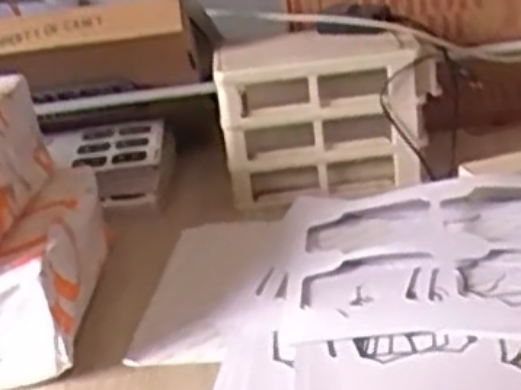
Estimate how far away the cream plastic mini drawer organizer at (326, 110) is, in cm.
123.4
